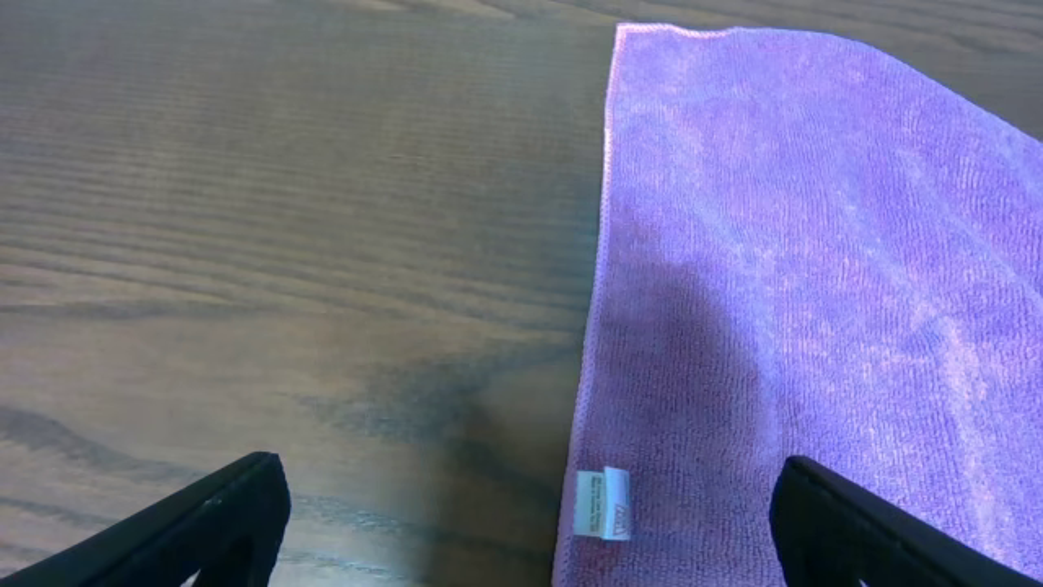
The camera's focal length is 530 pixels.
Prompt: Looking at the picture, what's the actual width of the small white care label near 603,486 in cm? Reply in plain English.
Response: Probably around 1.9 centimetres.

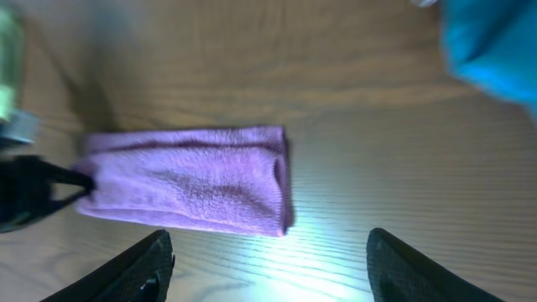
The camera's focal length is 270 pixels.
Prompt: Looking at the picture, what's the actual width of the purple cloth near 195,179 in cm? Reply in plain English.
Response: Probably around 11.8 centimetres.

